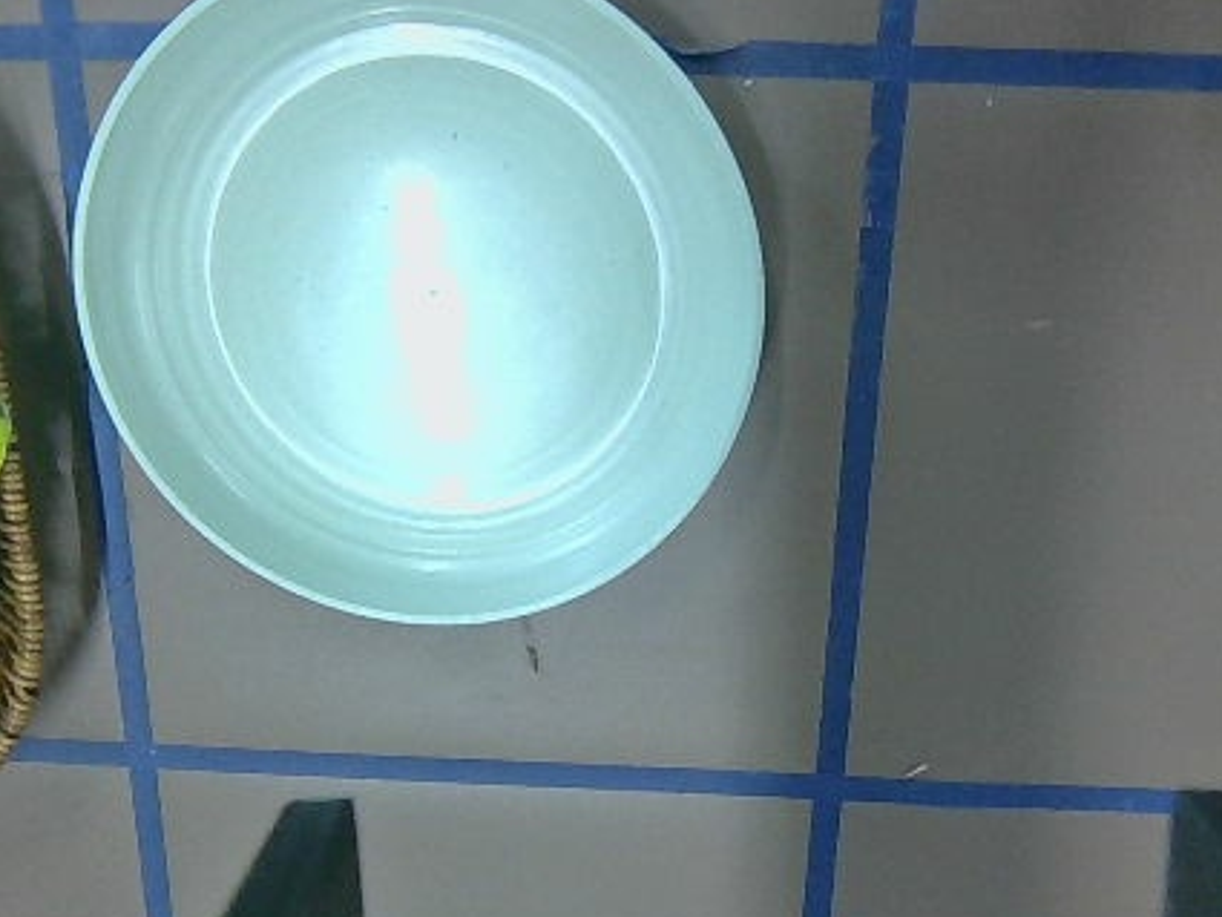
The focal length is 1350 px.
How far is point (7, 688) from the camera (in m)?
0.417
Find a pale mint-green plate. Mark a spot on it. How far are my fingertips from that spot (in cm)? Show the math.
Where the fingertips would meet: pixel (761, 820), depth ≈ 15.9 cm
Pale mint-green plate: pixel (421, 260), depth ≈ 39.6 cm
Ahead = object depth - fingertip depth = 39.6 - 15.9 = 23.7 cm
Right of the fingertips ≈ -8.3 cm
Down from the fingertips ≈ -10.7 cm
Straight-line distance = √(ahead² + right² + down²) = √(23.7² + (-8.3)² + (-10.7)²) = 27.3 cm
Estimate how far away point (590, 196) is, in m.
0.387
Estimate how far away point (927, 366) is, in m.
0.408
